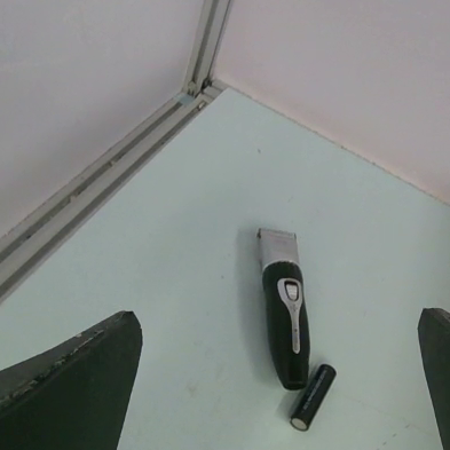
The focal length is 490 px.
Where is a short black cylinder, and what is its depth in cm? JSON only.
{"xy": [310, 399], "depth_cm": 42.9}
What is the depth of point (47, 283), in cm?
42.5
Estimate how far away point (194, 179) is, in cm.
57.9
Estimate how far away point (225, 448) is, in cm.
38.8
